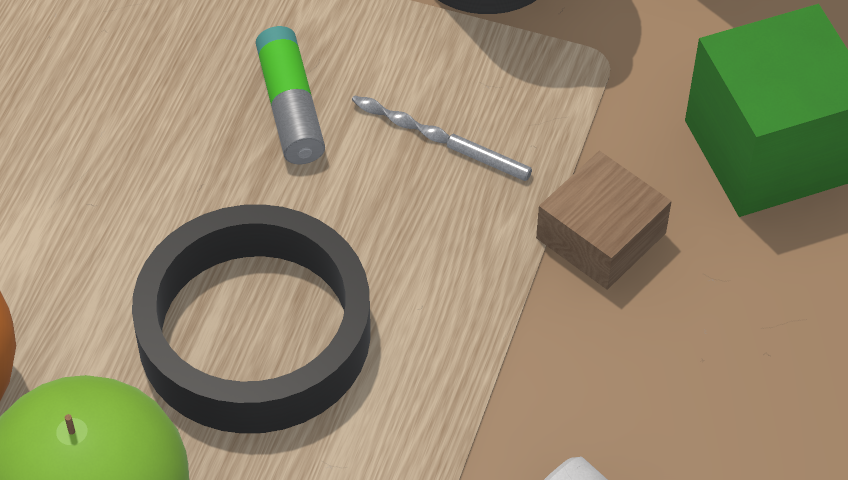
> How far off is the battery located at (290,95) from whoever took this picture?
approximately 92.3 cm
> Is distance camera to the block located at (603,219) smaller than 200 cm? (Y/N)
Y
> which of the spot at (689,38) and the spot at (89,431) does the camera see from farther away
the spot at (689,38)
